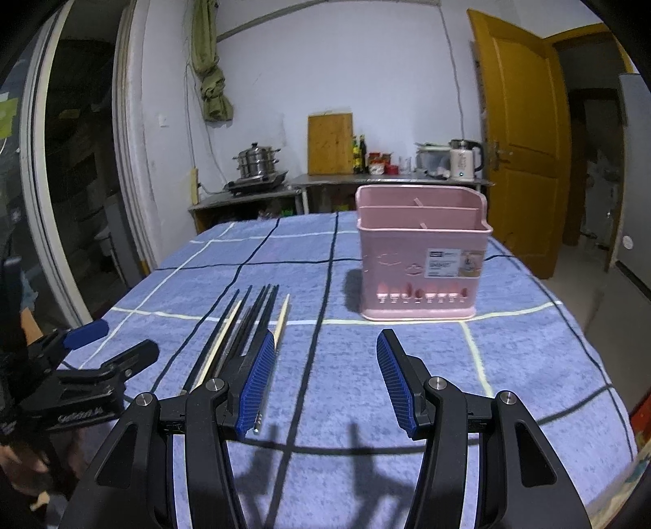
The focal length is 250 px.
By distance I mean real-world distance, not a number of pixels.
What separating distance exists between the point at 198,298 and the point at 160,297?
0.085m

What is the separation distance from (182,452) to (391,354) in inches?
7.61

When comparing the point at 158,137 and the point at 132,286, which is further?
the point at 132,286

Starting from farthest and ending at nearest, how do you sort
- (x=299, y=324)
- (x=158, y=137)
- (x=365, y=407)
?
1. (x=158, y=137)
2. (x=299, y=324)
3. (x=365, y=407)

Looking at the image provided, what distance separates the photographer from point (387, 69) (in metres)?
1.255

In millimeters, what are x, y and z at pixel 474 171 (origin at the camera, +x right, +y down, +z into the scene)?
(843, -573, 1133)

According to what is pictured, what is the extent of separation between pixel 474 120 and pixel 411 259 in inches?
72.30

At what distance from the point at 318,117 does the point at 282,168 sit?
45.7cm

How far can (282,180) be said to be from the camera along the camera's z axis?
5.089ft

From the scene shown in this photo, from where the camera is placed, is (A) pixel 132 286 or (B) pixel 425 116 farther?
(A) pixel 132 286

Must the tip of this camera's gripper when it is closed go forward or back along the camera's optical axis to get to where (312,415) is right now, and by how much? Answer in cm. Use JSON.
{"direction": "forward", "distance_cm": 5.2}

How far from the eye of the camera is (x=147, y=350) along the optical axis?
0.474 ft

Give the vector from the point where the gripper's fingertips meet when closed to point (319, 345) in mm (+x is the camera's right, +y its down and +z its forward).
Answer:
(-6, 38, 127)

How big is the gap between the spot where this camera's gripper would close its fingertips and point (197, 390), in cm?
7.4

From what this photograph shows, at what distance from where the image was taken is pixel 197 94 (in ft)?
4.144

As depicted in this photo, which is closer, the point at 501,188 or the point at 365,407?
the point at 365,407

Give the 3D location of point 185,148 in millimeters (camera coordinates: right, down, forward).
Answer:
(-870, -788, 1260)

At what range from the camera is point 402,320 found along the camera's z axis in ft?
0.907

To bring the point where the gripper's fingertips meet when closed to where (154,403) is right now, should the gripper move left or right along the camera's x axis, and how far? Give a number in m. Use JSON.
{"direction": "left", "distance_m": 0.056}

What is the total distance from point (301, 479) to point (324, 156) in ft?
5.634

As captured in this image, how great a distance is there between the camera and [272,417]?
182mm

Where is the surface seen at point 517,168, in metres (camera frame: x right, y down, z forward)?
(1.221, -0.663, 1.121)

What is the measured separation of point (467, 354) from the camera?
213 millimetres

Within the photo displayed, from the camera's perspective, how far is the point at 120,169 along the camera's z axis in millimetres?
976

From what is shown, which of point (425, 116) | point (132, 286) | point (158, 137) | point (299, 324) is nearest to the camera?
point (299, 324)

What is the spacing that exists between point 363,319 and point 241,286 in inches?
8.05

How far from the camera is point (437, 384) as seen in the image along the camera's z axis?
72 mm
